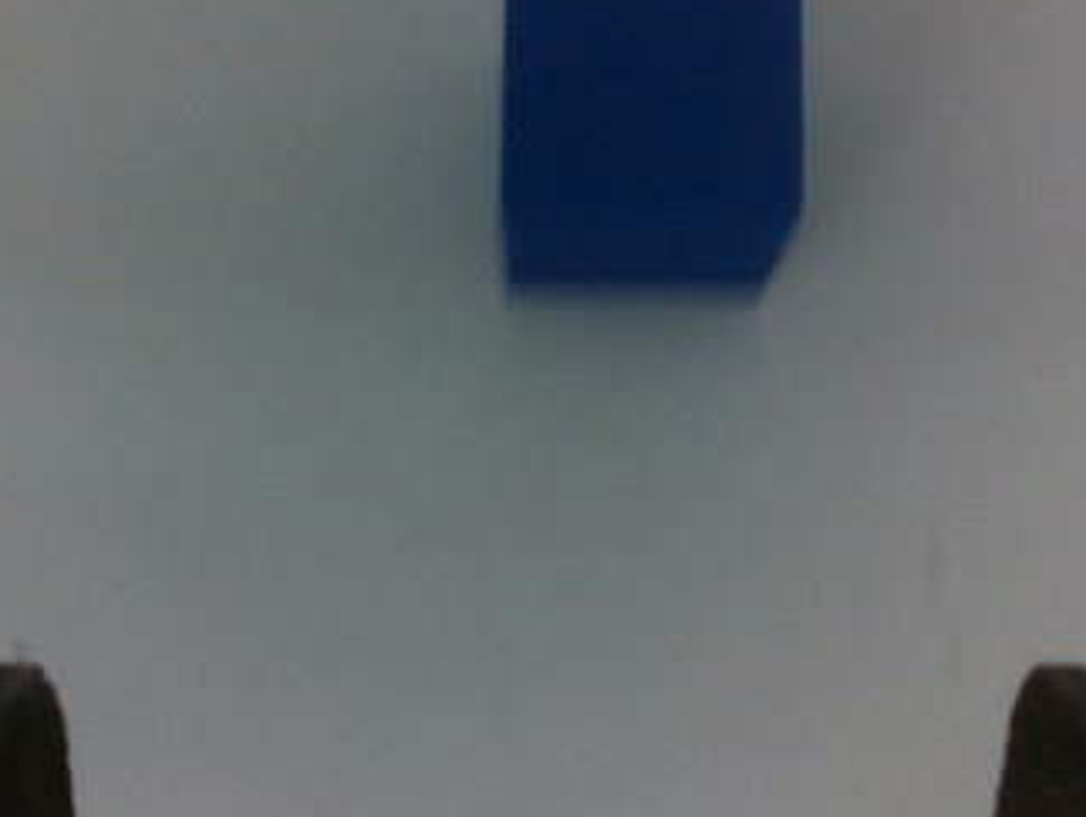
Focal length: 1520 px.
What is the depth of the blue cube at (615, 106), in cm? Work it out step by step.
True span: about 4.9 cm
Edges: (504, 106), (804, 106)
Span in pixels = 804 - 504 = 300 px
Depth = focal length * true span / span in pixels = 1520 * 4.9 / 300 = 24.8 cm
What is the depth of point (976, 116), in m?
0.301
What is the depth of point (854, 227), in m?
0.299
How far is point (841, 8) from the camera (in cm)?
30.8
